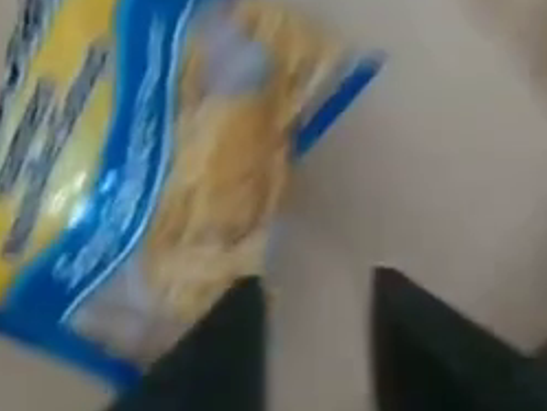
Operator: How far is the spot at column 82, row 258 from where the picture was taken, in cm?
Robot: 19.7
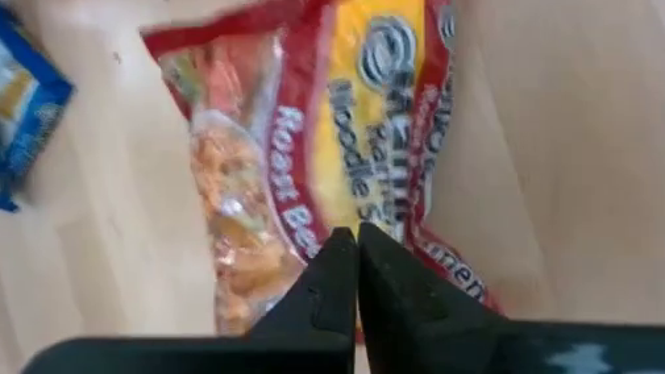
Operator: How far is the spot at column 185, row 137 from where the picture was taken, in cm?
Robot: 21.8
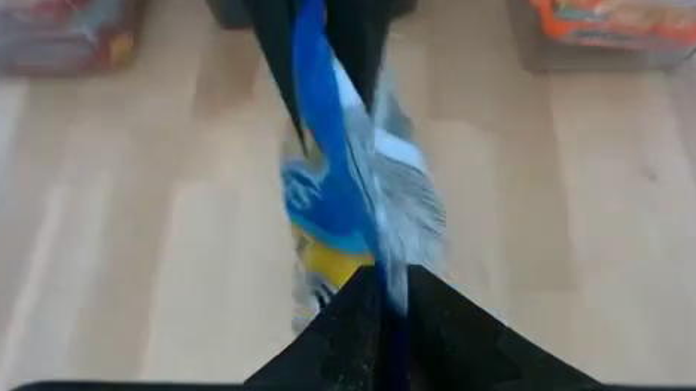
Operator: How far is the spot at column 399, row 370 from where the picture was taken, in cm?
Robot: 10.0
